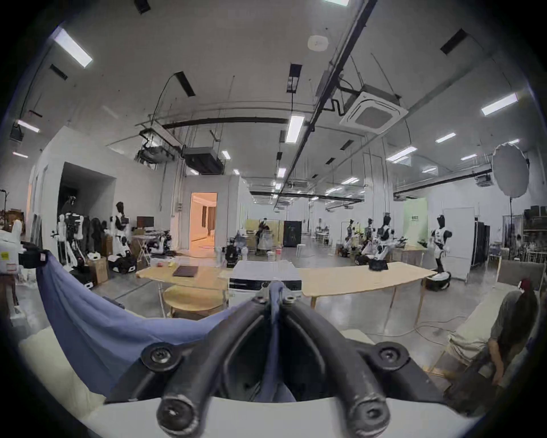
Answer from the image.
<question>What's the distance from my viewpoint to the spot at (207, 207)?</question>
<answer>666 centimetres</answer>
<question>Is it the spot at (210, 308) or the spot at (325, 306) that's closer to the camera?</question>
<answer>the spot at (210, 308)</answer>
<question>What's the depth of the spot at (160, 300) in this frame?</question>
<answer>141 centimetres</answer>
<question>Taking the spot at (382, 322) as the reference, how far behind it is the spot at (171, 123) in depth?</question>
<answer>162 centimetres</answer>
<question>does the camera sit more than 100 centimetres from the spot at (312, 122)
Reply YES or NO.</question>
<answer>YES</answer>
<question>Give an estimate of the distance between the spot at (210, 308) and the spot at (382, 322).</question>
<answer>218 centimetres</answer>
